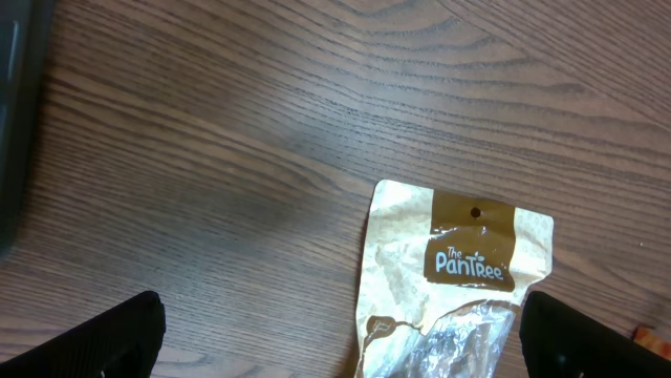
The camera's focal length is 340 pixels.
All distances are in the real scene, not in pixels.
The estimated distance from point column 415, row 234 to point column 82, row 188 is 22.1 cm.
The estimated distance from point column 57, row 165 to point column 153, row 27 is 10.1 cm.
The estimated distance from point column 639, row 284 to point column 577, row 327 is 34.0 cm.
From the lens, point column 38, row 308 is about 22.0 cm away.
